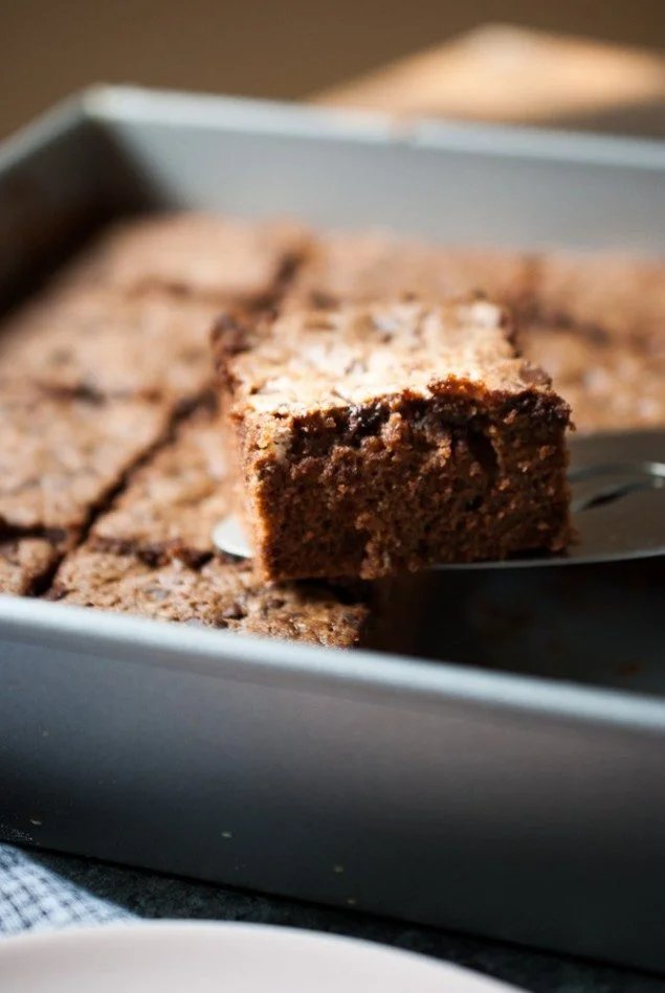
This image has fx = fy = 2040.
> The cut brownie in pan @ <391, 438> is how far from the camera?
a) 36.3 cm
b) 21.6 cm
a
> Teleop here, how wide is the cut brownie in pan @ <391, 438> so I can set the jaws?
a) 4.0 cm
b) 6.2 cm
b
